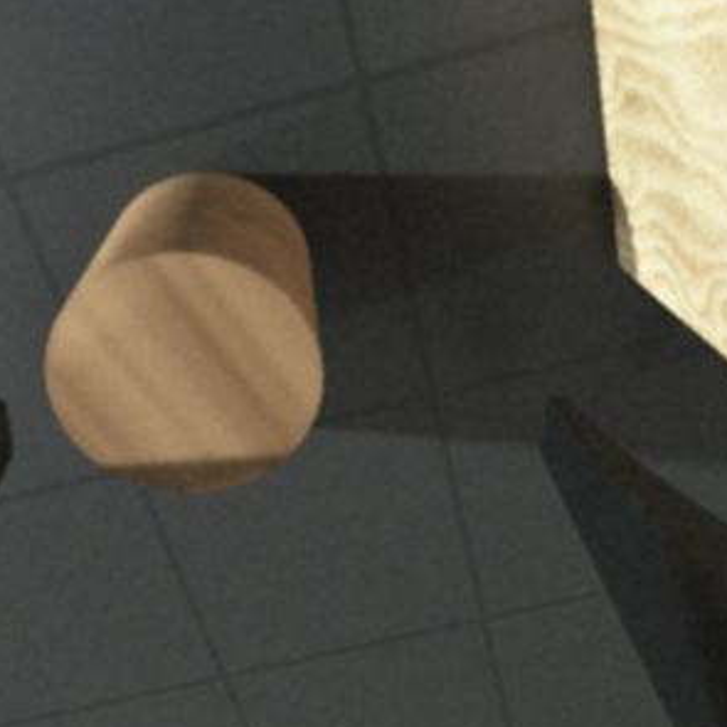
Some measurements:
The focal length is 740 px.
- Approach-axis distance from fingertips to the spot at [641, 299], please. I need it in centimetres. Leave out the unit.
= 1.1
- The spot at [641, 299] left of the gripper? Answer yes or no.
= No
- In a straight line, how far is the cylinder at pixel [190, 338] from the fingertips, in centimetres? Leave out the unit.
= 3.2
